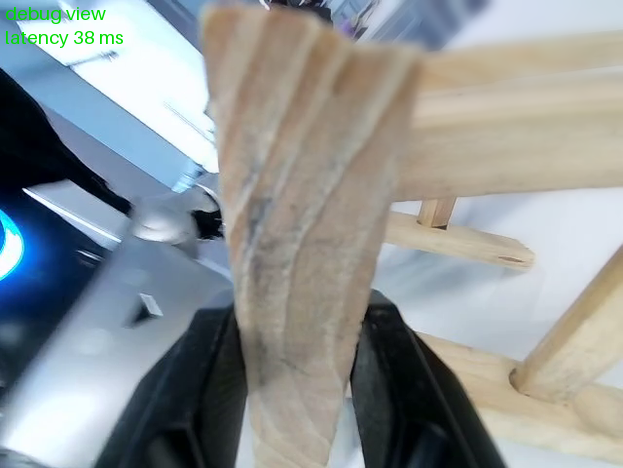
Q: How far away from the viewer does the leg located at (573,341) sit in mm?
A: Roughly 114 millimeters.
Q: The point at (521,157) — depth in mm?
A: Roughly 68 millimeters.
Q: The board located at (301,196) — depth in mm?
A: Roughly 60 millimeters.
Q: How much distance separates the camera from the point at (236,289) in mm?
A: Roughly 68 millimeters.
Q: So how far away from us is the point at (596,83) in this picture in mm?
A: Roughly 65 millimeters.
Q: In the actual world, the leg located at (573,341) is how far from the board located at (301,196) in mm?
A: Roughly 127 millimeters.
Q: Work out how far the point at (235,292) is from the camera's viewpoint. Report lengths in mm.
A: Roughly 69 millimeters.
